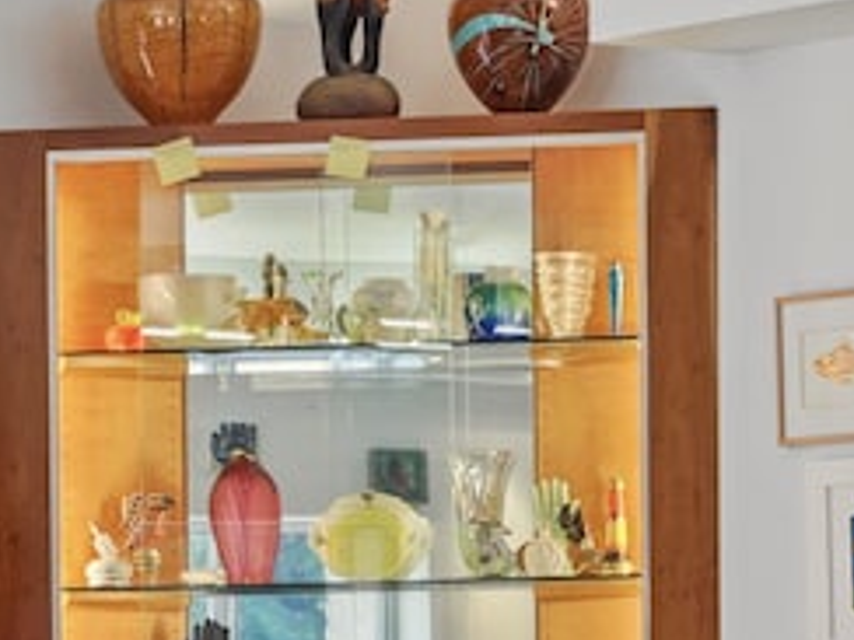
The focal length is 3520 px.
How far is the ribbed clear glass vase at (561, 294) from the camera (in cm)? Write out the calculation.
Edge pixels: (565, 250), (565, 339)
Physical span ≈ 18.1 cm
Span in the image = 339 - 250 = 89 px
Depth = focal length · physical span / span in the image = 3520 · 18.1 / 89 = 715.9 cm
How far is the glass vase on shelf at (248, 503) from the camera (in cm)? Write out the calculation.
Edge pixels: (244, 422), (244, 585)
Physical span ≈ 33.2 cm
Span in the image = 585 - 422 = 163 px
Depth = focal length · physical span / span in the image = 3520 · 33.2 / 163 = 717.0 cm
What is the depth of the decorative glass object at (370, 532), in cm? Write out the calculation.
Edge pixels: (311, 536), (431, 536)
Physical span ≈ 24.3 cm
Span in the image = 431 - 311 = 120 px
Depth = focal length · physical span / span in the image = 3520 · 24.3 / 120 = 712.8 cm
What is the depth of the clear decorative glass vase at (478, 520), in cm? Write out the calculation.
Edge pixels: (481, 450), (483, 576)
Physical span ≈ 25.7 cm
Span in the image = √((483 - 481)² + (576 - 450)²) = 126 px
Depth = focal length · physical span / span in the image = 3520 · 25.7 / 126 = 718.0 cm
